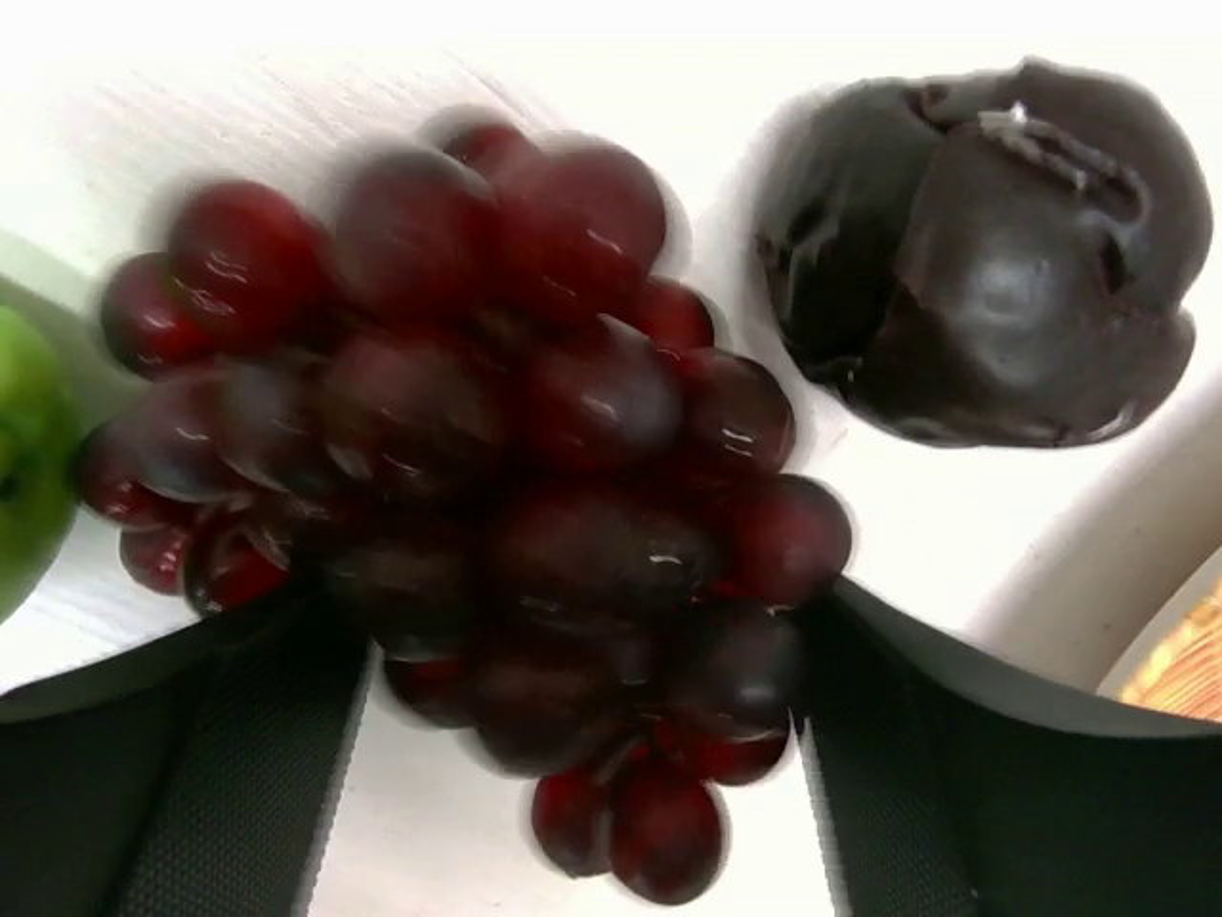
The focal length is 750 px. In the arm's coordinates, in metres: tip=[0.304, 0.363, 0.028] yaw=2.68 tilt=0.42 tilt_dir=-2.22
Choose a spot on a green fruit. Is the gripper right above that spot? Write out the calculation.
Green fruit: pixel (41, 419)
Spot straight below the gripper: (579, 553)
Offset right in the picture ~ -0.078 m
Offset up in the picture ~ 0.040 m
Picture right, in the arm's axes = (cos(yaw), sin(yaw)) = (cos(2.68), sin(2.68)) = (-0.895, 0.445)
Picture up, in the arm's axes = (-sin(yaw), cos(yaw)) = (-0.445, -0.895)
Move = offset right * picture right + offset up * picture up = -0.078 * (-0.895, 0.445) + 0.040 * (-0.445, -0.895) = (0.052, -0.071) m
Goal = tip + move = (0.304, 0.363) + (0.052, -0.071) = (0.356, 0.292) m
Distance to move = sqrt(0.052**2 + (-0.071)**2) = 0.088 m
Lined up (within 0.02 m)? 0.088 >= 0.02, so no
